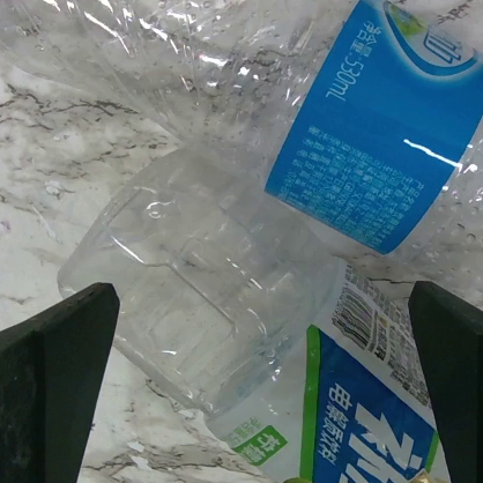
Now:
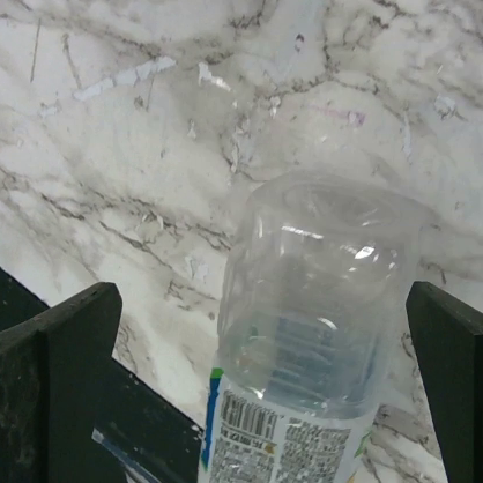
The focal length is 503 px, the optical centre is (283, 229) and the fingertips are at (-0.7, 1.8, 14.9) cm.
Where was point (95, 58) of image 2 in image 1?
out of view
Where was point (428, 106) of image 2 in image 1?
[43, 194]
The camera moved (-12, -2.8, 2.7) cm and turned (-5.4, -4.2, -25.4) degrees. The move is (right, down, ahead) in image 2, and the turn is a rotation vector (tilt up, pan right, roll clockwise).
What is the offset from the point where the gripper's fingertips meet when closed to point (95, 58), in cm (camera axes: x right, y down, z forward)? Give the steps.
In image 1: out of view, so can't triangulate
Depth ≈ 23.6 cm
Right of the camera = (x - centre x) * depth / focal length = (95 - 283) * 23.6 / 503 = -8.8 cm
Down from the camera = (y - centre y) * depth / focal length = (58 - 229) * 23.6 / 503 = -8.0 cm
Offset = (right, down, depth) - fingertips = (-8.8, -8.0, 23.6) - (-0.7, 1.8, 14.9) = (-8.1, -9.8, 8.7) cm
Is that point where the fingertips would close? no
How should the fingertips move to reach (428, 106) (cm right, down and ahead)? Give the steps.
In image 1: (43, 194)
Lens distortion: small
Without the rotation = (43, 194) rotated by (5.4, 4.2, 25.4) degrees = (129, 58)
Shift in x = 129 - 428 = -299 px
Pixels from centre = 129 - 283 = -154 px
Depth = (focal length * move right - pixels from centre * move ahead) / shift = (503 * (-12) - (-154) * 2.7) / (-299) = (-6036 - (-415.8)) / (-299) = -5620.2 / (-299) = 18.8 cm
Right of the camera = (x - centre x) * depth / focal length = (428 - 283) * 18.8 / 503 = 5.4 cm
Down from the camera = (y - centre y) * depth / focal length = (106 - 229) * 18.8 / 503 = -4.6 cm
Offset = (right, down, depth) - fingertips = (5.4, -4.6, 18.8) - (-0.7, 1.8, 14.9) = (6.1, -6.4, 3.9) cm
Is that point where the fingertips would close? no
